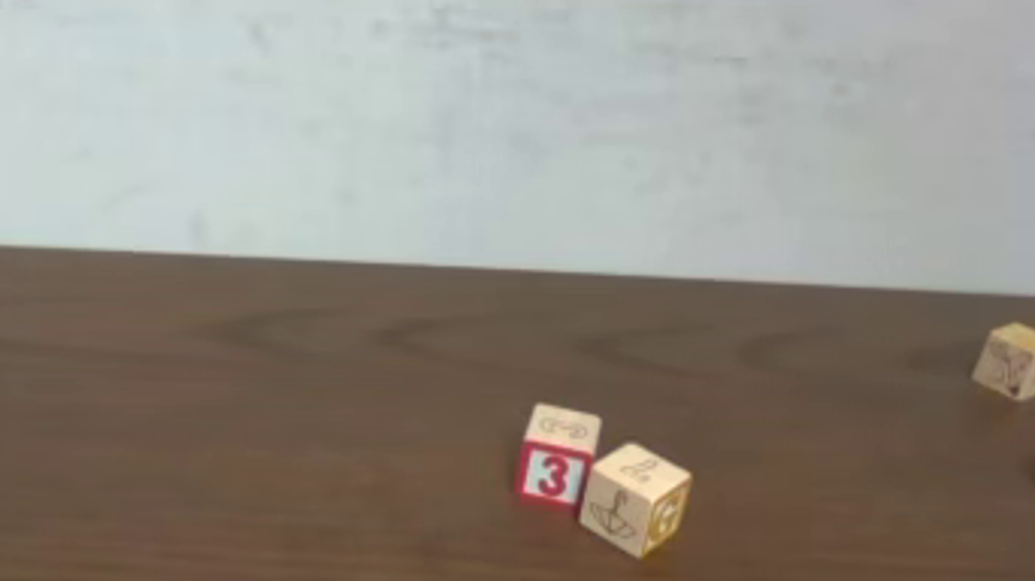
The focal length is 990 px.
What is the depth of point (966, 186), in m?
0.620
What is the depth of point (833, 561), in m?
0.401
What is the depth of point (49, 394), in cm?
45.6
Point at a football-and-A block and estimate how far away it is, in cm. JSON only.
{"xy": [561, 434], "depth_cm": 40.5}
